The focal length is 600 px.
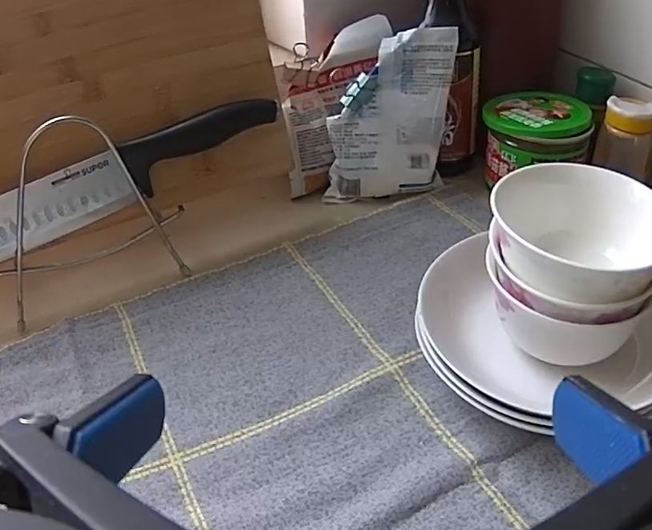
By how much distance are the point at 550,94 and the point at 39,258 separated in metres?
0.509

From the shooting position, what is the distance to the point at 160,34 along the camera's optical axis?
1.417ft

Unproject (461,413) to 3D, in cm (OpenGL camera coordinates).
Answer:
(8.0, -9.0, -34.5)

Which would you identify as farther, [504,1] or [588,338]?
[504,1]

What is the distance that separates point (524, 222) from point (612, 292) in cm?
8.0

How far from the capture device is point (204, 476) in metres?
0.321

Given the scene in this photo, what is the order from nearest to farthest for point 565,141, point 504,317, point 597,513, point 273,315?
point 597,513, point 504,317, point 273,315, point 565,141

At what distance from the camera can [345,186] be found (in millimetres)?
540

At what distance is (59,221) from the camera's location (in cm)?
42.0

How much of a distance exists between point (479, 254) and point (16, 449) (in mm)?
361

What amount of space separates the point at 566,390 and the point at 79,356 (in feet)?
1.175

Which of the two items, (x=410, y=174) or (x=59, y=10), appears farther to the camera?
(x=410, y=174)

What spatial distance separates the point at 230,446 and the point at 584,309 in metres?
0.213

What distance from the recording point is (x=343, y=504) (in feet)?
0.993

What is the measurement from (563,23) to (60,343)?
56.8cm

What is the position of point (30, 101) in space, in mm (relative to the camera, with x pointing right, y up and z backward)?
(-224, 120, -398)

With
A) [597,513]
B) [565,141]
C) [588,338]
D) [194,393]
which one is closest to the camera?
[597,513]

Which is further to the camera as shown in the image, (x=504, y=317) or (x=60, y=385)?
(x=60, y=385)

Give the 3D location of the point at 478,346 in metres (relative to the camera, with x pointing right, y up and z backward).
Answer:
(0.094, -0.051, -0.361)

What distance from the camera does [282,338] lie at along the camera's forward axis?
410mm

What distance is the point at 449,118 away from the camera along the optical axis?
534 mm

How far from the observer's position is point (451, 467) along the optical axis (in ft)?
1.030

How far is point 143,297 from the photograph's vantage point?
451 millimetres
